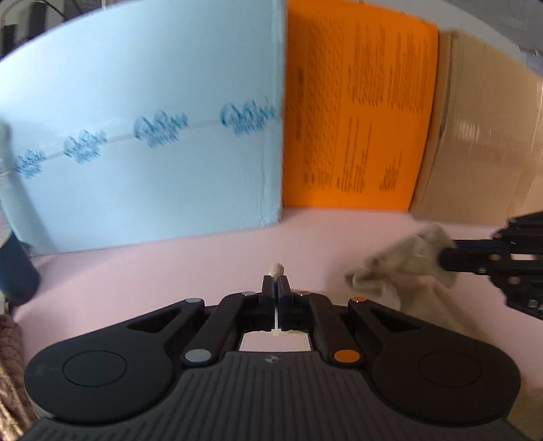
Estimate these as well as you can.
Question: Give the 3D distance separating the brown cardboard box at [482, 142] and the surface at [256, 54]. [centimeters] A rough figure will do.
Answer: 25 cm

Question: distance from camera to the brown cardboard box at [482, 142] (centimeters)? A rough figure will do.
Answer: 20 cm

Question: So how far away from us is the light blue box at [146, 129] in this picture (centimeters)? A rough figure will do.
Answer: 18 cm

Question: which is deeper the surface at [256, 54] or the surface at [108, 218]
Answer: the surface at [108, 218]

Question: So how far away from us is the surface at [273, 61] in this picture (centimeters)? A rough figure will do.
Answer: 17 cm

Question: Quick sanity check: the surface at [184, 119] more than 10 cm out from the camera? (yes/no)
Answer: yes

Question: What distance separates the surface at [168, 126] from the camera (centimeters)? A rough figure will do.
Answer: 18 cm

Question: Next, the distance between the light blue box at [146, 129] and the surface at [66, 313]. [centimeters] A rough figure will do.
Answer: 20 cm

